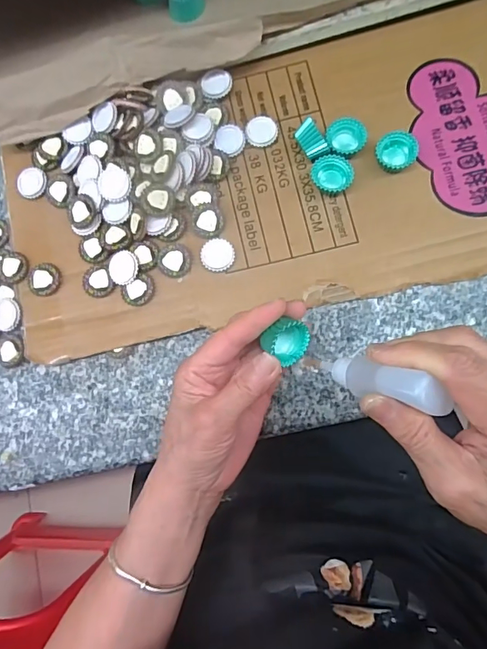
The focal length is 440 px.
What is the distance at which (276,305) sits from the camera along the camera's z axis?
0.275 m

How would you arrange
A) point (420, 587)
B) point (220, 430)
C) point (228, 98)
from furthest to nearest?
point (228, 98)
point (420, 587)
point (220, 430)

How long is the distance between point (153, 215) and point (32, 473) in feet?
0.775

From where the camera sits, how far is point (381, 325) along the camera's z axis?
36.1 cm

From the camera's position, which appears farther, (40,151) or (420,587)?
(40,151)

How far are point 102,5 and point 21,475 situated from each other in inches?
17.12

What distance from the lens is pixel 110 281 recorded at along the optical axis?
0.373m

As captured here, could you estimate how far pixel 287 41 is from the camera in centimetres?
38.5

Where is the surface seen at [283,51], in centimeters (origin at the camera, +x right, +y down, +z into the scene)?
(3.6, -24.4, 39.7)

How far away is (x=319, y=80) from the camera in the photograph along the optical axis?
1.288 feet

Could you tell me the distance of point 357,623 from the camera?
26.4 cm

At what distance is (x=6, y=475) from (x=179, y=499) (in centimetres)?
17.5

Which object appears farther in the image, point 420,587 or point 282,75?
point 282,75

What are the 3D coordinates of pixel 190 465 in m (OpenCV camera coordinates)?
(-0.033, 0.089, 0.278)

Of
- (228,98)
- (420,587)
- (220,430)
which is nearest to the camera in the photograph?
(220,430)

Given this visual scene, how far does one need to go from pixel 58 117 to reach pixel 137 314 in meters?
0.184

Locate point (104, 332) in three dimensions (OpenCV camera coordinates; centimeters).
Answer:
(-11.6, 0.6, 37.0)

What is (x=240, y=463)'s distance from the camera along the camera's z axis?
1.015 ft

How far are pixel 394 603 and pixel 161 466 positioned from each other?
20.5 cm

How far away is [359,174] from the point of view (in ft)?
1.231

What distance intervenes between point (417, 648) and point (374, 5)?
46.3 cm

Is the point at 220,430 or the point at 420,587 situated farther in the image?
the point at 420,587

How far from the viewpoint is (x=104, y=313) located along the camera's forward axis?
0.373m
